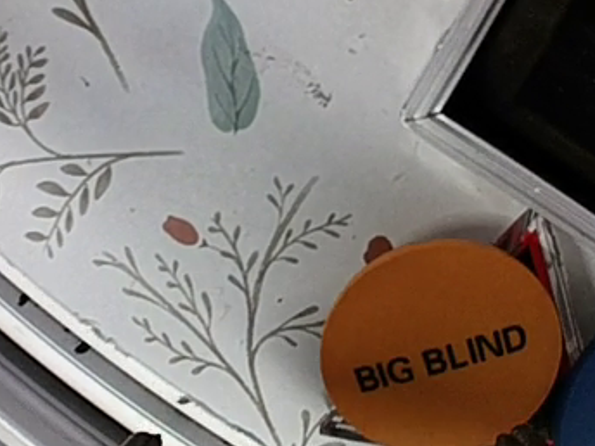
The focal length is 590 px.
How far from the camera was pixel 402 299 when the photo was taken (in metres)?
0.111

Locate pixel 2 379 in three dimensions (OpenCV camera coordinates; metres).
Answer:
(-0.091, 0.050, 0.163)

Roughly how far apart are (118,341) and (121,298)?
12mm

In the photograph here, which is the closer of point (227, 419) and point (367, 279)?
point (367, 279)

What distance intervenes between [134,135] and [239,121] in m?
0.024

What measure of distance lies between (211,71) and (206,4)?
14 millimetres

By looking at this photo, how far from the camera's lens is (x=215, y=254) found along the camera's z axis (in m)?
0.129

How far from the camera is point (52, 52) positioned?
124mm

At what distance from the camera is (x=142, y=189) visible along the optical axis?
128 millimetres

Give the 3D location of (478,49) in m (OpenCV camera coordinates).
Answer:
(0.026, -0.025, 0.079)

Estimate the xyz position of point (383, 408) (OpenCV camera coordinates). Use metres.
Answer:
(0.017, 0.038, 0.117)

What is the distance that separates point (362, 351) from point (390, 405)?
14mm

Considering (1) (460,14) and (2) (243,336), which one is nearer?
(1) (460,14)

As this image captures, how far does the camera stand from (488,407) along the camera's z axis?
113 millimetres

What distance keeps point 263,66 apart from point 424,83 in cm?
4.5

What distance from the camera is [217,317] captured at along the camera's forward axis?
133 mm

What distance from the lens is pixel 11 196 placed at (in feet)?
0.444

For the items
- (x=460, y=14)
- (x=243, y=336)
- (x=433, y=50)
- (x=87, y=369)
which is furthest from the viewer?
(x=87, y=369)

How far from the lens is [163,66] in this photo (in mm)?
120

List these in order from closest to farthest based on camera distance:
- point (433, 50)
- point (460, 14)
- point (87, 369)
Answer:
point (460, 14) < point (433, 50) < point (87, 369)

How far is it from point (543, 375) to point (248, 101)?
3.25 inches

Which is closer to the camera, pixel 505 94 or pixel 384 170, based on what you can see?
pixel 505 94

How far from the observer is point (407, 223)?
0.395ft
